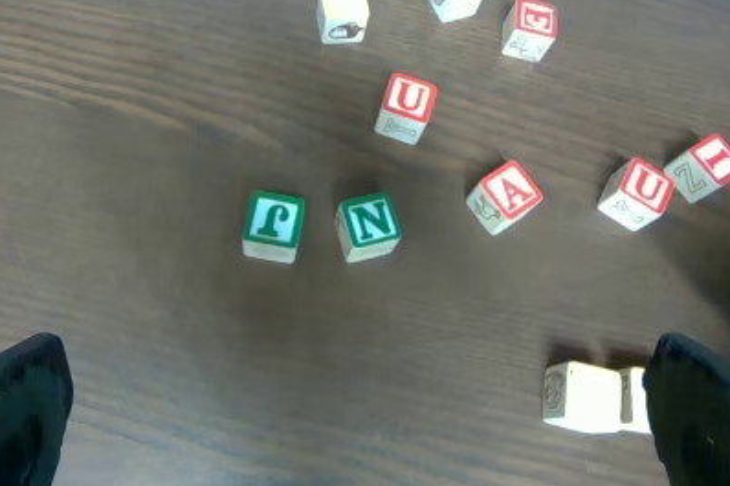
need to line the fingers up with the green-faced cube located at (272, 230), which way, left or right? Tell me briefly.

The green-faced cube located at (272, 230) lies to the gripper's left.

What distance is the green-faced cube located at (272, 230) from the camera at? Tell me briefly.

The z-distance from the camera to the green-faced cube located at (272, 230) is 12.9 inches.

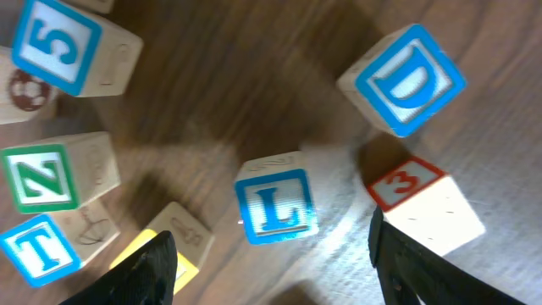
need to line the fingers up with the yellow block located at (187, 270), which way, left or right? Tell me briefly.

The yellow block located at (187, 270) lies to the gripper's left.

What distance is the yellow block located at (187, 270) from the camera at? Tell me briefly.

The z-distance from the camera to the yellow block located at (187, 270) is 4.8 inches.

